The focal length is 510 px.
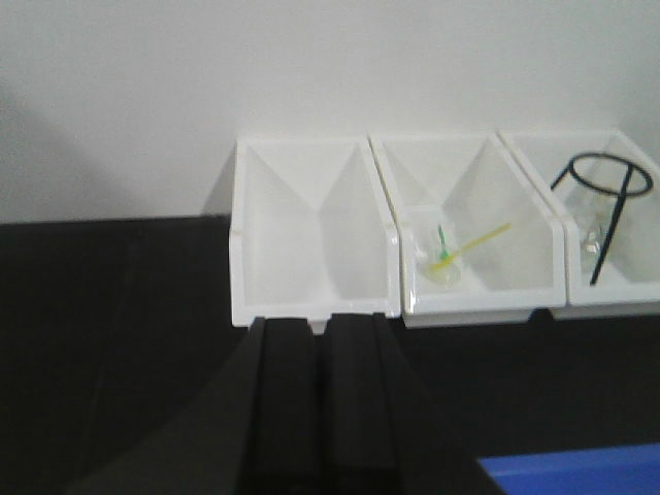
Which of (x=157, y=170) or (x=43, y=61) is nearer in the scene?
(x=43, y=61)

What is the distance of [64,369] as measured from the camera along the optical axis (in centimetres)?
48.8

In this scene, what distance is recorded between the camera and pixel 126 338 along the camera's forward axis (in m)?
0.516

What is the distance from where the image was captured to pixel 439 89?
590 millimetres

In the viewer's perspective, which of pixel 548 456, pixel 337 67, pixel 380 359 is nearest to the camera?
pixel 380 359

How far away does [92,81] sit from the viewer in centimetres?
54.1

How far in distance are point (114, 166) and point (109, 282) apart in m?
0.138

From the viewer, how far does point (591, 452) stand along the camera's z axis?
1.308ft

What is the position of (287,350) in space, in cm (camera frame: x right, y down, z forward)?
(-0.6, 2.4, 10.0)

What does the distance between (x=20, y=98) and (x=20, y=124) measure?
0.032 m

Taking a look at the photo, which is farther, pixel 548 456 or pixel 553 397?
pixel 553 397

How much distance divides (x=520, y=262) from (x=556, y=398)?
0.134m

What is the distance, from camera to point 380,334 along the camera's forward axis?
105 millimetres

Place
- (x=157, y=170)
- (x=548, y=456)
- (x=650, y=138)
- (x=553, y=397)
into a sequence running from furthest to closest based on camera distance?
(x=650, y=138) > (x=157, y=170) > (x=553, y=397) > (x=548, y=456)

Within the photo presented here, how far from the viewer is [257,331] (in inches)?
4.20

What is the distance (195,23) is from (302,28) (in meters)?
0.109

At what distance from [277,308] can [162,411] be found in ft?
0.447

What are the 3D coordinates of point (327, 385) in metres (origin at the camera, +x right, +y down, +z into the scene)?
(0.002, 0.028, 0.090)

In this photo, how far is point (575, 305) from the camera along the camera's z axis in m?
0.535

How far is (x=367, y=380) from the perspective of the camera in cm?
9.0

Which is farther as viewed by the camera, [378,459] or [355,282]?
[355,282]

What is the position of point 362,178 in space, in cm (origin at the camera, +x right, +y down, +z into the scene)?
(4.9, -5.4, 56.6)

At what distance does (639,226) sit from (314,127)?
38.6 centimetres
